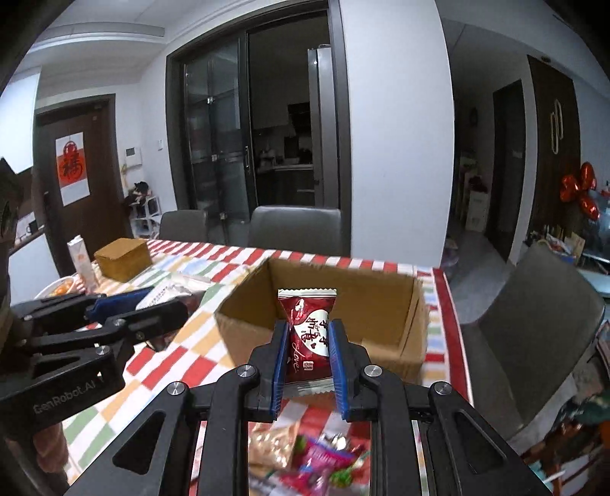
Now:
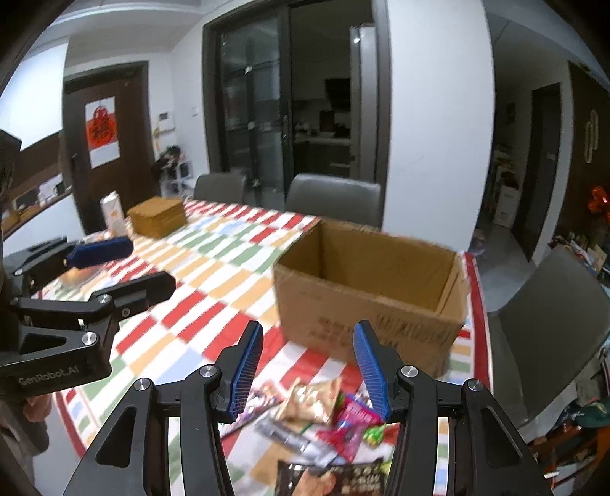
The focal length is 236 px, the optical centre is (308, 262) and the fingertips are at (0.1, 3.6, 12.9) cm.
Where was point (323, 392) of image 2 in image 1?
[281, 437]
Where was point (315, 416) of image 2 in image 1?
[274, 461]
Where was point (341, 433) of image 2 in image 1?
[305, 478]
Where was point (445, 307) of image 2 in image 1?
[408, 340]
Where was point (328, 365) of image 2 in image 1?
[289, 409]
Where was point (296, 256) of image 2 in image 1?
[239, 301]
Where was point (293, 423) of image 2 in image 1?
[256, 468]
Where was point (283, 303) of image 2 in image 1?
[232, 351]
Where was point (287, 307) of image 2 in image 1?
[236, 355]
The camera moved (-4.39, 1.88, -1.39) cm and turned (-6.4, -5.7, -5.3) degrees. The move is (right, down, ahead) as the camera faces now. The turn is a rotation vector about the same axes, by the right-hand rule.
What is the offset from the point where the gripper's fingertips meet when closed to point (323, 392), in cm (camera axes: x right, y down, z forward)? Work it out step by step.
Match in image 1: (281, 437)
Lens distortion: too large to triangulate
Depth ≈ 25.2 cm
Right of the camera ≈ 1.8 cm
Down from the camera ≈ 15.5 cm
From the fingertips = (right, down, depth) − fingertips = (1.8, 15.5, 25.2) − (0.1, 3.6, 12.9) = (1.7, 11.9, 12.3) cm
Between the fingers? no
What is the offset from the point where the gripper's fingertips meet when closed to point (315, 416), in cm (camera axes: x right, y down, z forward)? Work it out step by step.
Match in image 1: (274, 461)
Lens distortion: too large to triangulate
Depth ≈ 22.7 cm
Right of the camera ≈ 0.8 cm
Down from the camera ≈ 17.5 cm
From the fingertips = (right, down, depth) − fingertips = (0.8, 17.5, 22.7) − (0.1, 3.6, 12.9) = (0.7, 13.9, 9.8) cm
Between the fingers? no
